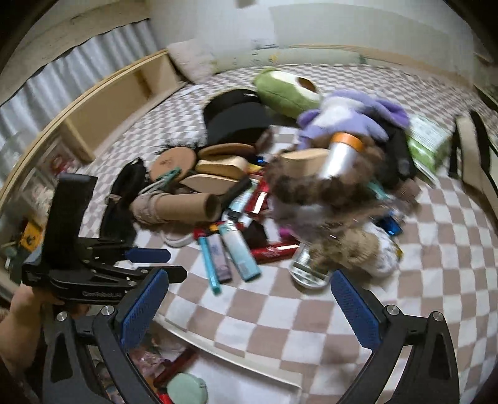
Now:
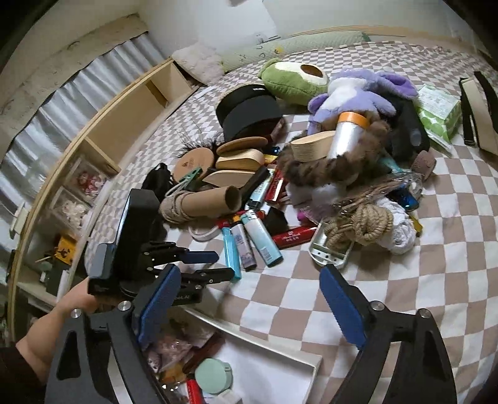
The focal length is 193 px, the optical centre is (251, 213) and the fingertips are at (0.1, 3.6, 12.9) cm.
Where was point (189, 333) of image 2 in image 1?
[160, 346]
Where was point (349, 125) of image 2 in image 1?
[343, 146]
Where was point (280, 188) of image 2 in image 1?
[263, 201]
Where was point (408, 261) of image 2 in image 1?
[387, 284]
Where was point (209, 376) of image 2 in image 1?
[182, 392]
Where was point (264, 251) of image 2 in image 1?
[242, 265]
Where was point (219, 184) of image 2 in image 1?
[197, 189]
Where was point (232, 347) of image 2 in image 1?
[206, 364]
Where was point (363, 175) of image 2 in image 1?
[351, 197]
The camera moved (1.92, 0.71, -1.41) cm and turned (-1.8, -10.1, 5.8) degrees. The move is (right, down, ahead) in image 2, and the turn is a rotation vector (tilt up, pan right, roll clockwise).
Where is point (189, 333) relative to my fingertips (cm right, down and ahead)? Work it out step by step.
Match in image 1: (160, 346)
Lens distortion: too large to triangulate
Estimated depth ≈ 21.7 cm
Right of the camera ≈ -8.5 cm
Down from the camera ≈ 16.5 cm
From the fingertips = (right, down, depth) - fingertips = (-8.5, 16.5, 21.7) - (0.1, 3.6, 12.9) = (-8.6, 12.9, 8.8) cm
If I closed now, would that point be between the fingertips? no
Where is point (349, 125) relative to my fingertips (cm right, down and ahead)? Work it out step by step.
Match in image 1: (343, 146)
Lens distortion: too large to triangulate
Estimated depth ≈ 19.2 cm
Right of the camera ≈ 11.8 cm
Down from the camera ≈ -10.7 cm
From the fingertips = (right, down, depth) - fingertips = (11.8, -10.7, 19.2) - (0.1, 3.6, 12.9) = (11.7, -14.3, 6.3) cm
If I closed now, would that point be between the fingertips? no
